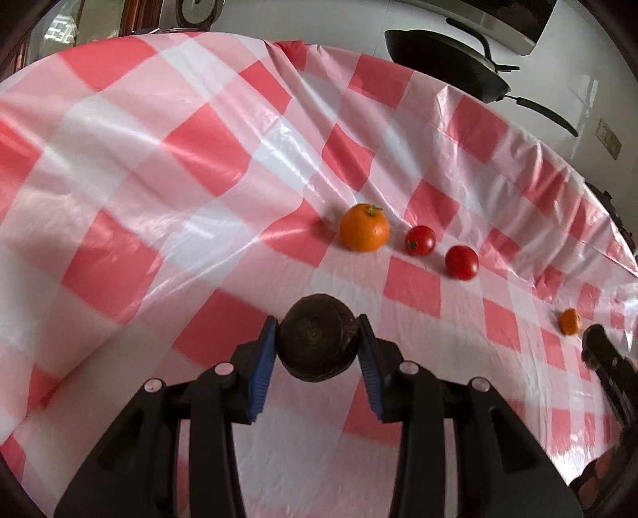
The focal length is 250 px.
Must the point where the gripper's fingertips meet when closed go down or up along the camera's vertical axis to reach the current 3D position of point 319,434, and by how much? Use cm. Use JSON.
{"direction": "down", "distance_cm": 5.9}

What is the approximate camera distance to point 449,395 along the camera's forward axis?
0.068 meters

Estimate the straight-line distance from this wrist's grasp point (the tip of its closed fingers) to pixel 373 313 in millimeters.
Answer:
62

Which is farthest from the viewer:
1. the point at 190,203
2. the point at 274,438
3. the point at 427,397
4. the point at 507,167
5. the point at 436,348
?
the point at 507,167

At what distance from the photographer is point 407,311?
18.4cm

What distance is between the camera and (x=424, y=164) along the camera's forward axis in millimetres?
230

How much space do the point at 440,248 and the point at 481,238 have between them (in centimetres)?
6.4

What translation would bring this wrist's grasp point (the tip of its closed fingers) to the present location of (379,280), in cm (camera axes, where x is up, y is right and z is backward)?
(1.9, 5.2, -7.2)

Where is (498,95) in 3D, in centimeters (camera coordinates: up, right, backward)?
(35.1, 38.0, -31.9)

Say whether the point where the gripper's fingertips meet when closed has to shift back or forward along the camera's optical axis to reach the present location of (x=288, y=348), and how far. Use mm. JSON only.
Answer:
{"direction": "back", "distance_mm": 20}

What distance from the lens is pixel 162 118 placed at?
0.350ft

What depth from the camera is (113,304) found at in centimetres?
11.2

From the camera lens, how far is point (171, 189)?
129 millimetres

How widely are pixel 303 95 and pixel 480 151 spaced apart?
19.5 centimetres

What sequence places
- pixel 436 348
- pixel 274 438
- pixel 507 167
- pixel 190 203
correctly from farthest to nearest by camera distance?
pixel 507 167 → pixel 436 348 → pixel 190 203 → pixel 274 438

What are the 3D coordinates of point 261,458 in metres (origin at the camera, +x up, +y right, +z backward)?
(-0.101, -0.029, -0.094)

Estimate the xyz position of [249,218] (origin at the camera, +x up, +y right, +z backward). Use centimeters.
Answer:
(3.3, -5.3, -18.3)

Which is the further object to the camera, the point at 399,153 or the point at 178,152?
the point at 399,153

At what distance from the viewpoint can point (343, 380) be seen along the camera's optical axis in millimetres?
136

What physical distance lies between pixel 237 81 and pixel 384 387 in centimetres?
22.4

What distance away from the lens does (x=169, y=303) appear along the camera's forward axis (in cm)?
14.2

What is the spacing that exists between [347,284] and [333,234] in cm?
5.8

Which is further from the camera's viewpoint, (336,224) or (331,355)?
(336,224)

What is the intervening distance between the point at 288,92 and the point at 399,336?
9.80 inches

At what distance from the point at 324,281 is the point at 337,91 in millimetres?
195

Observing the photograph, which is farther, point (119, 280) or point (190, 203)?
point (190, 203)

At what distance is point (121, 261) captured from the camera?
0.116 m
